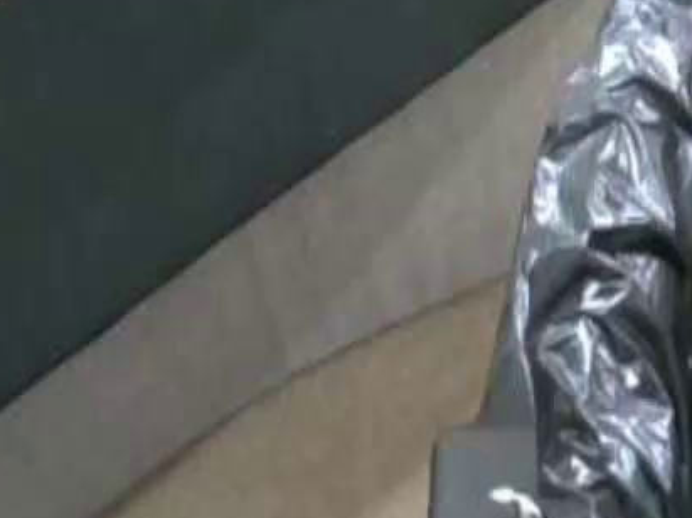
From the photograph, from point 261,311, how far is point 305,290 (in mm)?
28

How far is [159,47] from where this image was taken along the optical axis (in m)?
0.354

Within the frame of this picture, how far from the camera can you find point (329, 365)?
546 mm

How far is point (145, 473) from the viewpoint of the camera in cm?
52.9

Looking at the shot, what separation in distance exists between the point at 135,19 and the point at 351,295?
0.225 metres

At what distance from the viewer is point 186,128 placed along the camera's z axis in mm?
393

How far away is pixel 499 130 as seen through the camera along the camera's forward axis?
1.639 ft

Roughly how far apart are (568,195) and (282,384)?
0.429 meters

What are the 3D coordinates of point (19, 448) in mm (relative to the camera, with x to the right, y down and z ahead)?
(-181, 81, 476)

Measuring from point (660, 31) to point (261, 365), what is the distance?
42.1 centimetres

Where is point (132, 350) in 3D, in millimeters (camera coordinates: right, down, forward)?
(-121, 41, 487)

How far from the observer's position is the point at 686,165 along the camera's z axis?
120 mm

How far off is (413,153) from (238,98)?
0.439 ft

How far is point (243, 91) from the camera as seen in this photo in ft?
1.283

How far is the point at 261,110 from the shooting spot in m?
0.401

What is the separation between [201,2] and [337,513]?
0.754 feet

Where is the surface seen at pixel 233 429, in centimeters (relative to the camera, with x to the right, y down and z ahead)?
(-7.1, 8.4, 53.7)

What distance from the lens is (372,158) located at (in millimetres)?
486
